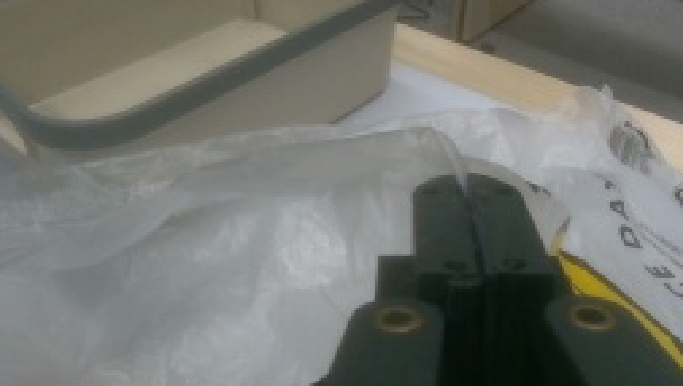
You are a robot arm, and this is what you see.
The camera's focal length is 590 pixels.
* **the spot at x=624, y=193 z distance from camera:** 32 cm
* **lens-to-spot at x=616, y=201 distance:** 32 cm
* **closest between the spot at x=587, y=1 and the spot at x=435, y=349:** the spot at x=435, y=349
